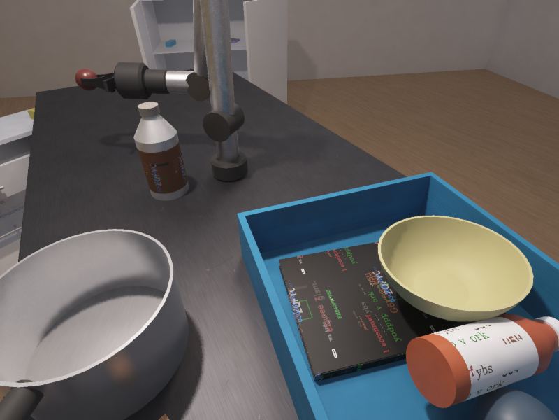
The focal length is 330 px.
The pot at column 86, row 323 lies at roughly 374 millimetres from the camera.
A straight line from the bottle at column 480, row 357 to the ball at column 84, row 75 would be 733 millimetres long.
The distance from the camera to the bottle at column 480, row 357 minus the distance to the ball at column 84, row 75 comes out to -362 millimetres.
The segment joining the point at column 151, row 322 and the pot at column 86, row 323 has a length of 158 millimetres.
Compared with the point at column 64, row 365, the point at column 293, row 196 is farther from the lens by 239 millimetres.
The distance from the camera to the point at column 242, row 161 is 607 millimetres.
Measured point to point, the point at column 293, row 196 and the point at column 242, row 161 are 120 millimetres apart.
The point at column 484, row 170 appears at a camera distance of 2044 millimetres.
